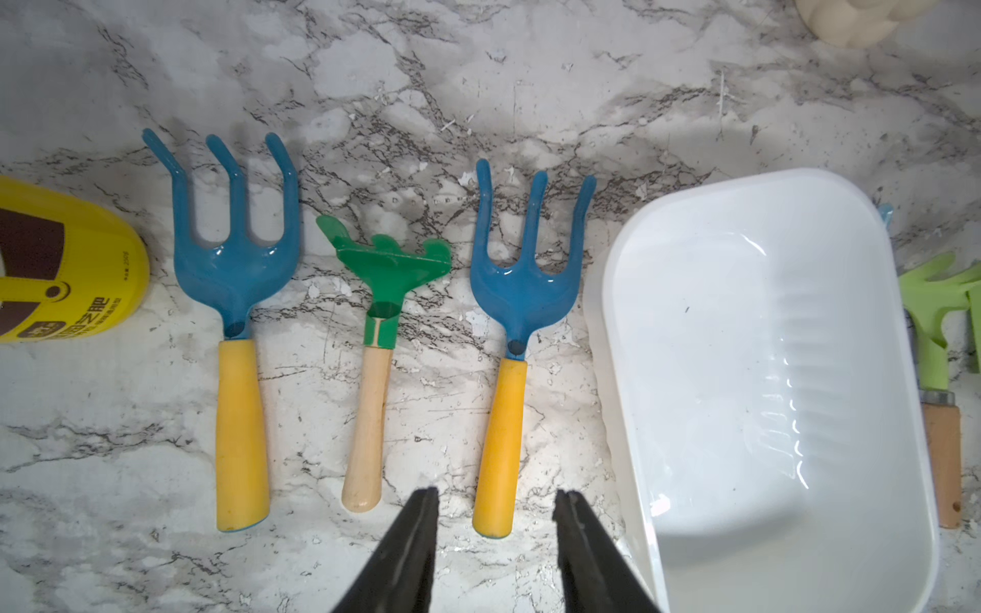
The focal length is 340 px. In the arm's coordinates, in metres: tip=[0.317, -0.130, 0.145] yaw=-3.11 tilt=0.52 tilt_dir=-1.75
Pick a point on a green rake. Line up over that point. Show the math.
Green rake: at (387, 266)
Going straight down, the gripper lands at: (470, 400)
Error right in the image ~ -0.052 m
Error up in the image ~ 0.082 m
Image right, in the arm's axes = (cos(yaw), sin(yaw)) = (cos(-3.11), sin(-3.11)) = (-1.000, -0.032)
Image up, in the arm's axes = (-sin(yaw), cos(yaw)) = (0.032, -1.000)
Move = error right * image right + error up * image up = -0.052 * (-1.000, -0.032) + 0.082 * (0.032, -1.000) = (0.055, -0.080) m
Goal = tip + move = (0.317, -0.130) + (0.055, -0.080) = (0.372, -0.210) m
Distance to move = sqrt(0.055**2 + (-0.080)**2) = 0.097 m
Already lined up (within 0.02 m)? 0.097 >= 0.02, so no
